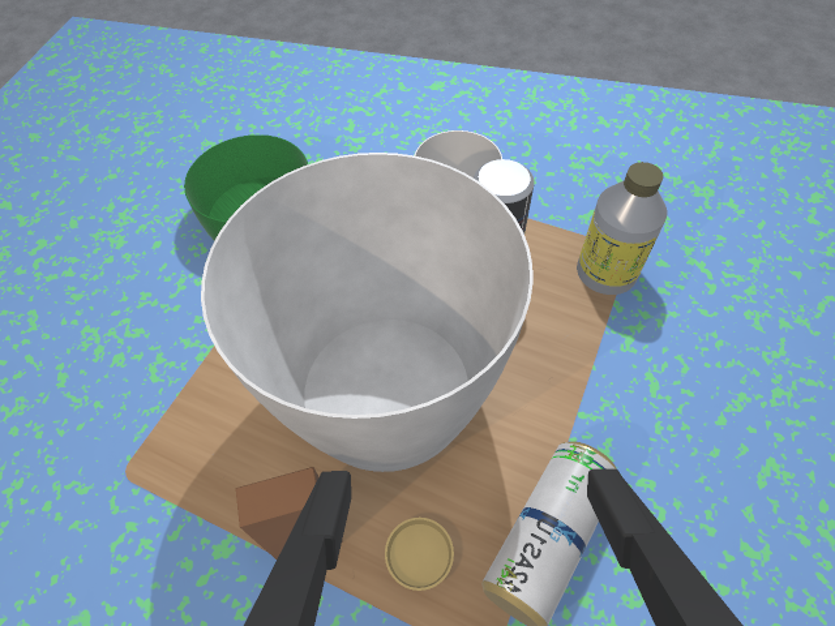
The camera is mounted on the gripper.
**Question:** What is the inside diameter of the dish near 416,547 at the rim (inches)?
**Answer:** 2.0 inches

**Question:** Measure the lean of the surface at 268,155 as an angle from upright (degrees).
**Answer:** 4°

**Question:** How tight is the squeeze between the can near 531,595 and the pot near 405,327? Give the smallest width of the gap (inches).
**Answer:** 2.8 inches

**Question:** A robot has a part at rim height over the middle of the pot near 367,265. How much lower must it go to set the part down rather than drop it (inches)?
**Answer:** 7.3 inches

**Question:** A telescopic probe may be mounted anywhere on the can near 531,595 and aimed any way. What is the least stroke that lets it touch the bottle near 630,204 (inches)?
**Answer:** 7.2 inches

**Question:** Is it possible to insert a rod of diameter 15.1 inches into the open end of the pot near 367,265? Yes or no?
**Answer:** no

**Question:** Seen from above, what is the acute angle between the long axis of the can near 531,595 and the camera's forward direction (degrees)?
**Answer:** 36°

